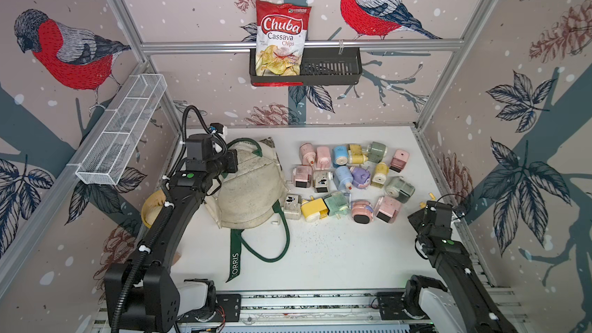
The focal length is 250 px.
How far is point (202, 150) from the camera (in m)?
0.620
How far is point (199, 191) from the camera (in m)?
0.564
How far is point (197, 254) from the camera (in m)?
0.849
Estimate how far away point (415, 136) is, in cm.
122.1
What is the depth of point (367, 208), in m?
0.885
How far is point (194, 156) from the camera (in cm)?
61.7
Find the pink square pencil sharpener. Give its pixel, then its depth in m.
(399, 159), 1.031 m
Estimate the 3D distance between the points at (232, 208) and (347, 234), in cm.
43.5
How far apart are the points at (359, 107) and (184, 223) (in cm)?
95.5
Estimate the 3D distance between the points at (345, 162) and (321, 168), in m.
0.101
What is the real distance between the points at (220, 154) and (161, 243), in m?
0.294
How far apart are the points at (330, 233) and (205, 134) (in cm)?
55.3
